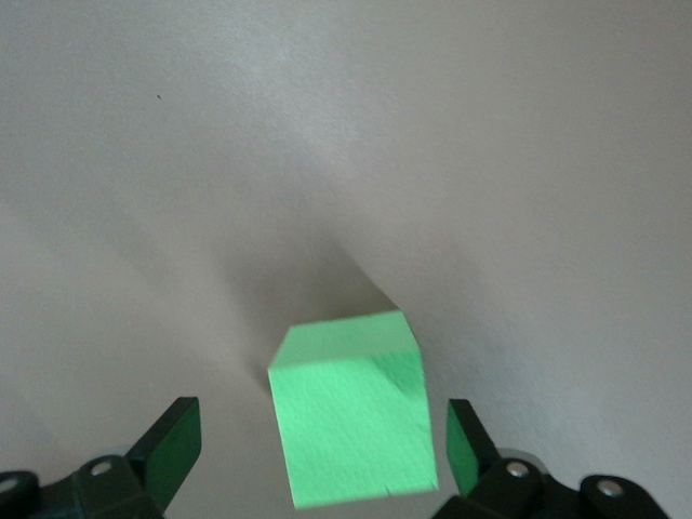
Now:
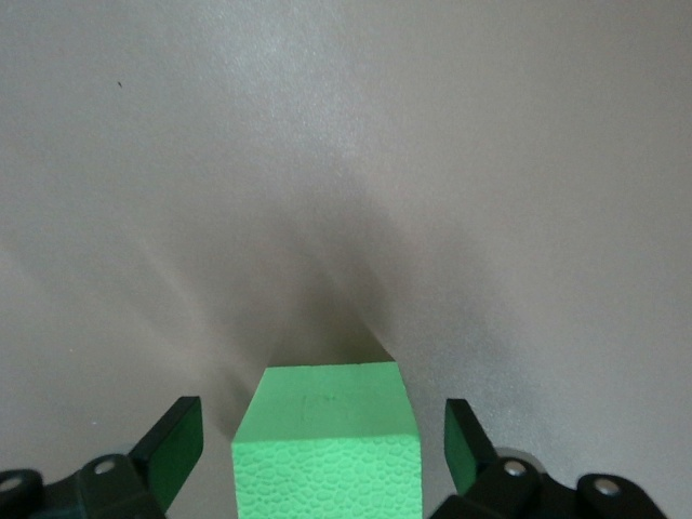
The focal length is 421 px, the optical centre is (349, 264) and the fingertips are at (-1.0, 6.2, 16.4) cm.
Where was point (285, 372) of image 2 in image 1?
[307, 327]
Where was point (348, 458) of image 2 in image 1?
[365, 376]
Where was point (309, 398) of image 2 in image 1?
[329, 340]
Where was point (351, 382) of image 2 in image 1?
[364, 327]
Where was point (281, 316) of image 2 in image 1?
[294, 293]
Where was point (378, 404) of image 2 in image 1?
[387, 338]
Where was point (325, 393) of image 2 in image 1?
[342, 336]
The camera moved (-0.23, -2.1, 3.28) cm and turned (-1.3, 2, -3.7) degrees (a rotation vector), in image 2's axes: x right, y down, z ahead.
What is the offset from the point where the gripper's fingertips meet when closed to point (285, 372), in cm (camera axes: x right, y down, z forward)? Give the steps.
Same point in image 1: (307, 327)
Lens distortion: small
With the camera's turn undone = (307, 327) rotated by (1.3, -2, 3.7) degrees = (289, 314)
Parallax in y = 314 - 372 = -58 px
Pixels from centre = 314 - 264 = 50 px
Depth = (focal length · move down - pixels from centre · move ahead) / parallax = (421 · (-2.1) - 50 · 3.28) / (-58) = (-884.1 - 164) / (-58) = -1048.1 / (-58) = 18.1 cm
Right of the camera = (x - centre x) · depth / focal length = (285 - 349) · 18.1 / 421 = -2.8 cm
Down from the camera = (y - centre y) · depth / focal length = (372 - 264) · 18.1 / 421 = 4.6 cm
From the fingertips = (right, down, depth) - fingertips = (-2.8, 4.6, 18.1) - (-1.0, 6.2, 16.4) = (-1.8, -1.6, 1.7) cm
Would closing now pinch that exact spot? no
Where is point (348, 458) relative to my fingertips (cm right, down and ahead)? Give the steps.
Same point in image 1: (365, 376)
Lens distortion: small
With the camera's turn undone = (365, 376) rotated by (1.3, -2, 3.7) degrees = (343, 366)
Parallax in y = 366 - 458 = -92 px
Pixels from centre = 366 - 264 = 102 px
Depth = (focal length · move down - pixels from centre · move ahead) / parallax = (421 · (-2.1) - 102 · 3.28) / (-92) = (-884.1 - 334.56) / (-92) = -1218.66 / (-92) = 13.2 cm
Right of the camera = (x - centre x) · depth / focal length = (348 - 349) · 13.2 / 421 = 0.0 cm
Down from the camera = (y - centre y) · depth / focal length = (458 - 264) · 13.2 / 421 = 6.1 cm
From the fingertips = (right, down, depth) - fingertips = (0.0, 6.1, 13.2) - (-1.0, 6.2, 16.4) = (1.0, -0.1, -3.2) cm
Would closing now pinch that exact spot? maybe
